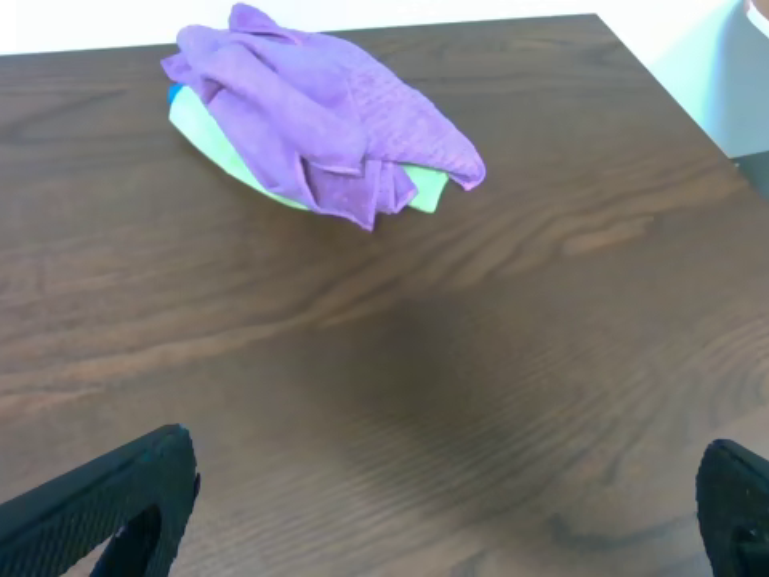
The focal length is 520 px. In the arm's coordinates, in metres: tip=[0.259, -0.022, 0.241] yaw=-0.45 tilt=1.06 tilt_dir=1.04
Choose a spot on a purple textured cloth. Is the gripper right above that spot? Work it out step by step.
Purple textured cloth: at (318, 112)
Where the gripper would land: below the picture
Gap right in the picture ≈ -0.072 m
Gap up in the picture ≈ 0.287 m
Picture right, in the arm's axes = (cos(yaw), sin(yaw)) = (cos(-0.45), sin(-0.45)) = (0.900, -0.435)
Picture up, in the arm's axes = (-sin(yaw), cos(yaw)) = (0.435, 0.900)
Move = gap right × picture right + gap up × picture up = -0.072 × (0.900, -0.435) + 0.287 × (0.435, 0.900) = (0.060, 0.290) m
Target = tip + move = (0.259, -0.022) + (0.060, 0.290) = (0.319, 0.268) m
Length of the move = √(0.060² + 0.290²) = 0.296 m
Lined up (within 0.02 m)? 0.296 ≥ 0.02, so no
